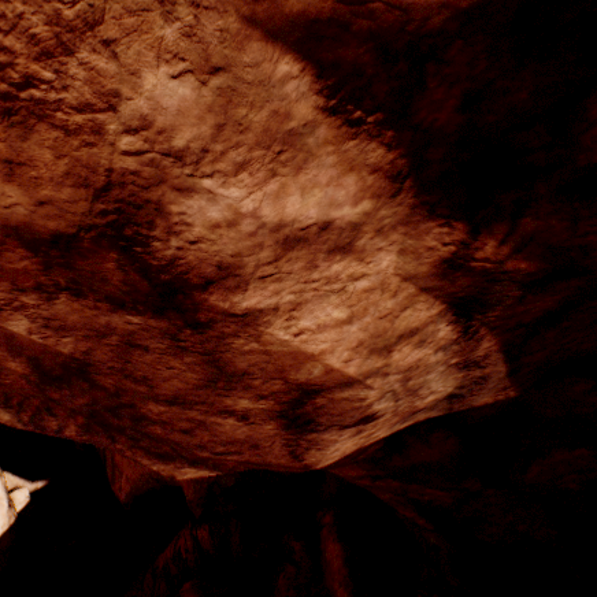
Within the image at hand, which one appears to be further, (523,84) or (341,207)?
(341,207)

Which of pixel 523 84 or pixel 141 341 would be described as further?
pixel 141 341

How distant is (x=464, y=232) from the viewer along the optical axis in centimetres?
221

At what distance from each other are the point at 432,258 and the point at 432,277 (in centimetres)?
15

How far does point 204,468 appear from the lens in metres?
5.00

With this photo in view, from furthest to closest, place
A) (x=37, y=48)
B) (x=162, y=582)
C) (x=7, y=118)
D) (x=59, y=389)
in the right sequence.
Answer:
1. (x=162, y=582)
2. (x=59, y=389)
3. (x=7, y=118)
4. (x=37, y=48)

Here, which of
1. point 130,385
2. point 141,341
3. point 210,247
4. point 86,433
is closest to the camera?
point 210,247

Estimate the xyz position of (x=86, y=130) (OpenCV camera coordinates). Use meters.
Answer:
(-0.75, -0.59, 1.42)

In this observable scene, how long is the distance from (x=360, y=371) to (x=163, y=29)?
6.94ft

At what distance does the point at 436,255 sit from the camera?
231 cm

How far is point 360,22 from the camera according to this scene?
1.36m

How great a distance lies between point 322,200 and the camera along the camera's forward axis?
188cm

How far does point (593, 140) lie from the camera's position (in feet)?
5.68

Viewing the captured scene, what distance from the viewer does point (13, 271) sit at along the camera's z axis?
1.98 m

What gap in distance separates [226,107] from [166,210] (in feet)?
1.59

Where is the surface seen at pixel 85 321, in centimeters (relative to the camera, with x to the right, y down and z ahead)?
(-122, 13, 239)

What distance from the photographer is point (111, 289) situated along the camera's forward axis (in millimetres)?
2143

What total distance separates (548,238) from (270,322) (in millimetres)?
1410

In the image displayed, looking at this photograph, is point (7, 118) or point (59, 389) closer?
point (7, 118)

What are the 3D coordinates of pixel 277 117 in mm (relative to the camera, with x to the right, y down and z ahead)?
(-81, -669, 1563)

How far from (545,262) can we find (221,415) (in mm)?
2225

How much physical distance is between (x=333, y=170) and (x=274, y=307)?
0.80 m

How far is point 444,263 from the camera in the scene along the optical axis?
235 centimetres
